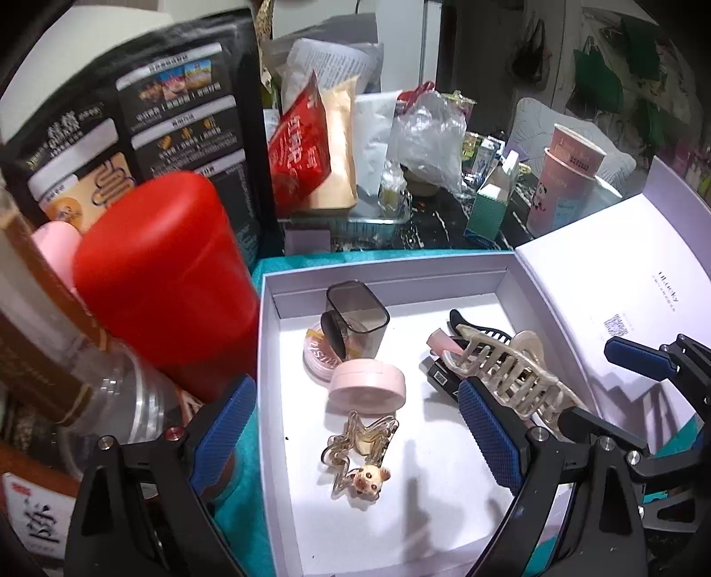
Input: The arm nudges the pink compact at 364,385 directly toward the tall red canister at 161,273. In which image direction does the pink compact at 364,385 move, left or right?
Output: left
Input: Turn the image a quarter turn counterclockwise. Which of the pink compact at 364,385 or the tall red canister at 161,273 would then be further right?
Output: the pink compact
